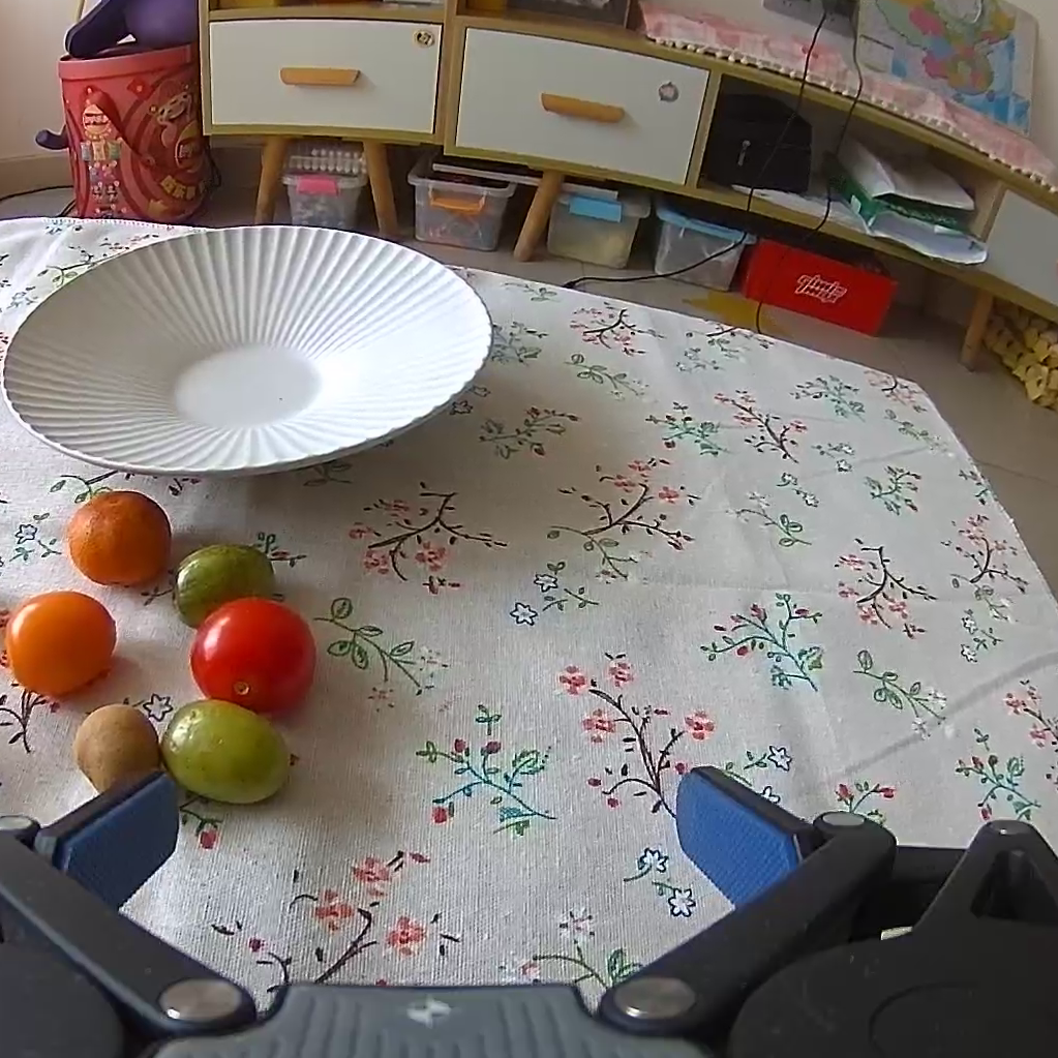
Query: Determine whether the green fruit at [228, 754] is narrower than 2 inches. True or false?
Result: True.
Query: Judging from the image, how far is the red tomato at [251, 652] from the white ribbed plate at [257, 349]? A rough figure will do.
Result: About 8 inches.
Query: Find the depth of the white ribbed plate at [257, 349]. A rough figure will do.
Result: About 14 inches.
